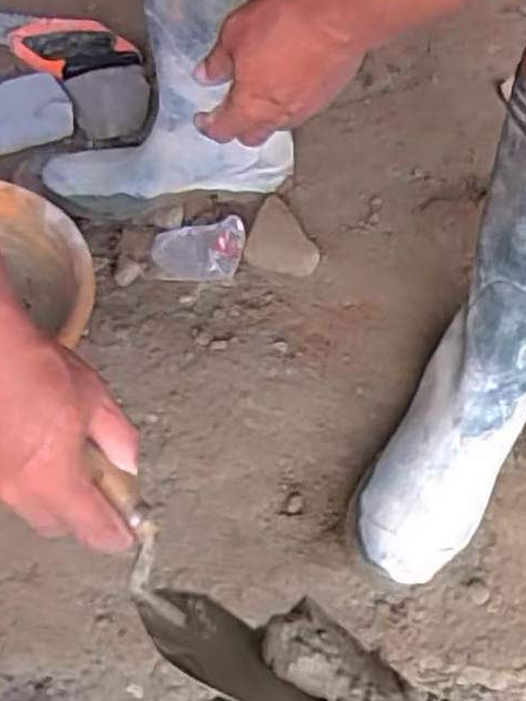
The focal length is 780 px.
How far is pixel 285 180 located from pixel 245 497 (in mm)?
380

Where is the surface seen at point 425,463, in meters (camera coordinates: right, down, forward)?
(0.133, 0.091, 0.641)

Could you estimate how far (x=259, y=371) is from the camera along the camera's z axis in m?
0.76

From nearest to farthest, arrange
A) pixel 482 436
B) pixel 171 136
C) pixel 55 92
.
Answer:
pixel 482 436, pixel 171 136, pixel 55 92

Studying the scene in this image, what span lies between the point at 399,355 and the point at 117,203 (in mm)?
337

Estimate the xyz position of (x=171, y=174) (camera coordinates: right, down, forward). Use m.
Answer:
(-0.096, -0.186, 0.819)

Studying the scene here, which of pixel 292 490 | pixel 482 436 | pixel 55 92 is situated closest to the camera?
pixel 482 436

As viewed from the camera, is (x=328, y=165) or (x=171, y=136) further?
(x=328, y=165)

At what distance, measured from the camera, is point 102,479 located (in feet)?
1.45

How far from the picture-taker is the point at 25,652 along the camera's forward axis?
2.101ft

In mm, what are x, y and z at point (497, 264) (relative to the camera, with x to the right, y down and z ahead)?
(168, -63, 559)

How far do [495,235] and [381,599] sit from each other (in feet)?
1.03

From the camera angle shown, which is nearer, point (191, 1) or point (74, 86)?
point (191, 1)

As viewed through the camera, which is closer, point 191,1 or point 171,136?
point 191,1

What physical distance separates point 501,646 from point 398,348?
287 millimetres

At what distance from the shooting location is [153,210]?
86.1 centimetres

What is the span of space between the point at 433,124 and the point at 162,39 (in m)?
0.39

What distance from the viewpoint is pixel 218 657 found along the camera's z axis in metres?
0.45

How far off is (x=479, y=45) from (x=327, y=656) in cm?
87.5

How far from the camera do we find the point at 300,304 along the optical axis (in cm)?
82.7

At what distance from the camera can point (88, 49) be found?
1.01m

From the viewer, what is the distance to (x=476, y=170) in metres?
0.91

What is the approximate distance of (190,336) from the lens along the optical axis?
78.4cm
